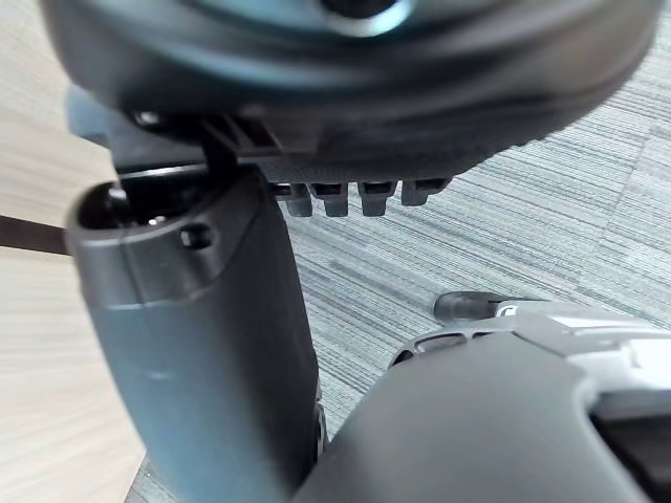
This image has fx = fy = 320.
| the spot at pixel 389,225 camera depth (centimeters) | 61.1 |
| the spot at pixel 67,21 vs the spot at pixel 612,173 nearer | spot at pixel 67,21 |
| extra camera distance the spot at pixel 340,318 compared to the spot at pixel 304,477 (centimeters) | 54.8 |
